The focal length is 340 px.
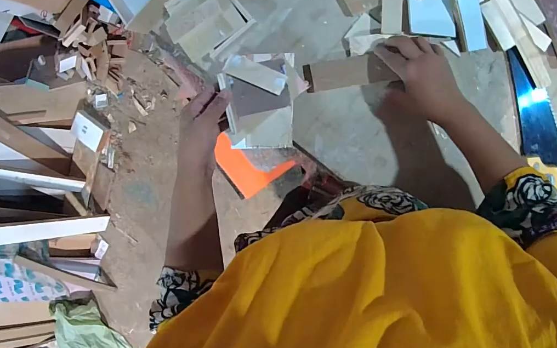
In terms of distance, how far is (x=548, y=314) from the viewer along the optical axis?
0.531 feet

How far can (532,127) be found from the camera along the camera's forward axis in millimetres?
456

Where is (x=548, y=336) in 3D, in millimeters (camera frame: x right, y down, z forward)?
(174, 107, 149)

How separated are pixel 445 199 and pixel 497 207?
16.5 cm

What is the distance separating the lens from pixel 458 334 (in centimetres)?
15.9

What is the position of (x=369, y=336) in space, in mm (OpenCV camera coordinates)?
(54, 100, 185)

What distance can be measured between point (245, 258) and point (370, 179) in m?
0.29

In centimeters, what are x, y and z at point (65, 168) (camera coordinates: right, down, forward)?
(-103.6, -3.9, 139.9)

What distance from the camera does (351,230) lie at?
29.2 cm

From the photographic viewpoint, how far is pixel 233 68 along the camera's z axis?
18.10 inches

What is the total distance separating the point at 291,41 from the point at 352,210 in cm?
28.3

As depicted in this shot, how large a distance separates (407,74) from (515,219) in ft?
0.76

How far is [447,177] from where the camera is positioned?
1.655ft

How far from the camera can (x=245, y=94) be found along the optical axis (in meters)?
0.49

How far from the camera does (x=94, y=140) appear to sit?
1.30m

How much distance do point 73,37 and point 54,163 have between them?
0.62 metres

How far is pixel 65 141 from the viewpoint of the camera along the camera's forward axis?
134.1cm

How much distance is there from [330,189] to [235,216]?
79.5 cm
